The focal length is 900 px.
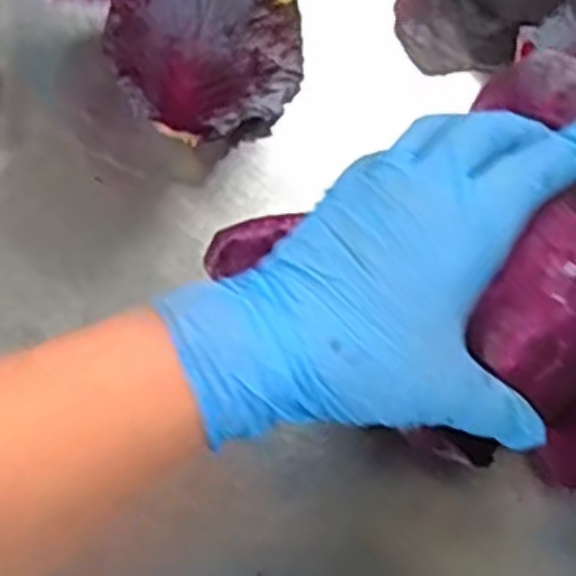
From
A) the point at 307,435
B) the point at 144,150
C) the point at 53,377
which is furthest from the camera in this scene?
the point at 144,150

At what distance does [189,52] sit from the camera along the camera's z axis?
1.711ft

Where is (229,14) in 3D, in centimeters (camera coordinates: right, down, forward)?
(-3.1, -15.2, 52.1)

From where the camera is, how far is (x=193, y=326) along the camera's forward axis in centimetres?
31.2

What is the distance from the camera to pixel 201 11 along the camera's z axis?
0.517m

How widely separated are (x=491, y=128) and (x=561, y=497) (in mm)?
365

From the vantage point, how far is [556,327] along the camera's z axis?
0.349 m

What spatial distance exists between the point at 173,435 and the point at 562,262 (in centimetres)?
16.4

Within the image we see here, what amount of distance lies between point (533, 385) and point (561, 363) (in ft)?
0.048

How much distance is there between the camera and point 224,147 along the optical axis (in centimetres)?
51.0

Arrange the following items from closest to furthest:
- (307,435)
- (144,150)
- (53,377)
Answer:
(53,377), (307,435), (144,150)

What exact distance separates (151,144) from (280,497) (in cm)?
20.5

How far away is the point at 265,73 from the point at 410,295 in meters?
0.245

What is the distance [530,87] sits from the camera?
38.1 cm

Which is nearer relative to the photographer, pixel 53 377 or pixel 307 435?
pixel 53 377

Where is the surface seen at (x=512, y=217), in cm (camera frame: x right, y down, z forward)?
(8.4, -2.7, 33.2)

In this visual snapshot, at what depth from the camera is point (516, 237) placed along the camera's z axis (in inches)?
13.27

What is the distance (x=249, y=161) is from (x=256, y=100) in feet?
0.111

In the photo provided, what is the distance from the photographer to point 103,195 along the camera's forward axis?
0.511 metres

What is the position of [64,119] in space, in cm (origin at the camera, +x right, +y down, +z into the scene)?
(-12.4, -9.4, 52.8)

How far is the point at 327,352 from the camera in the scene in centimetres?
31.1

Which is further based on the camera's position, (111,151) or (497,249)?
(111,151)
